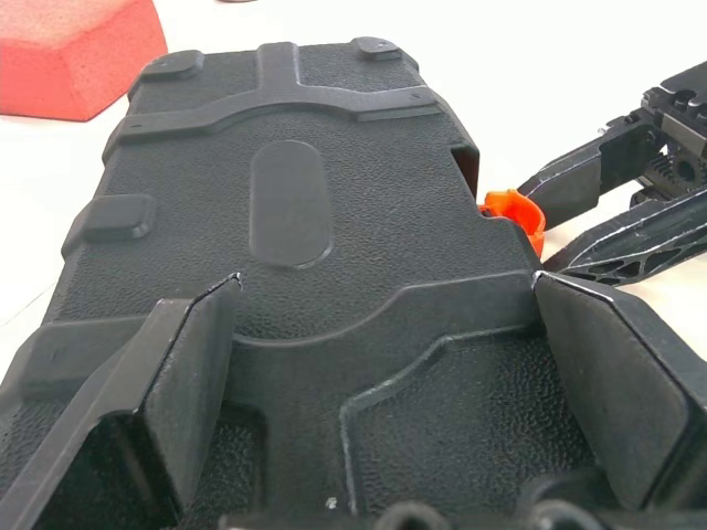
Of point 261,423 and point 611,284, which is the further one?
point 611,284

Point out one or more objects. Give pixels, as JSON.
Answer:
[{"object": "latch", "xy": [514, 215]}]

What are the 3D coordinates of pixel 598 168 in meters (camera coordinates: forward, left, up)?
(0.167, -0.095, 0.039)

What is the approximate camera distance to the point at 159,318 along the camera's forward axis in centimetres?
7.3

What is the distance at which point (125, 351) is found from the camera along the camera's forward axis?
0.219ft

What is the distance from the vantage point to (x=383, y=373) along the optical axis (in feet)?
0.30

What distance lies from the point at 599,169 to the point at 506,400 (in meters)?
0.12

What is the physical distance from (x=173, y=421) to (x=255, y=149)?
0.328ft

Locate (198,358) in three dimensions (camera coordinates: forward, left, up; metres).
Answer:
(0.074, 0.026, -0.015)

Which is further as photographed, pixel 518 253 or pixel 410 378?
pixel 518 253

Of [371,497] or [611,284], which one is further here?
[611,284]

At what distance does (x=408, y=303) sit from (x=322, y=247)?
0.03 m

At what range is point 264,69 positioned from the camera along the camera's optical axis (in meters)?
0.17

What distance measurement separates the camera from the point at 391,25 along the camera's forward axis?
0.39 meters

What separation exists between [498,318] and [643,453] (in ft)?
0.13

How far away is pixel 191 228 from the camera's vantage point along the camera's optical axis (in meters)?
0.12

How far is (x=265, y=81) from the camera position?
166 mm

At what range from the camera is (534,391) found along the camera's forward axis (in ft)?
0.30
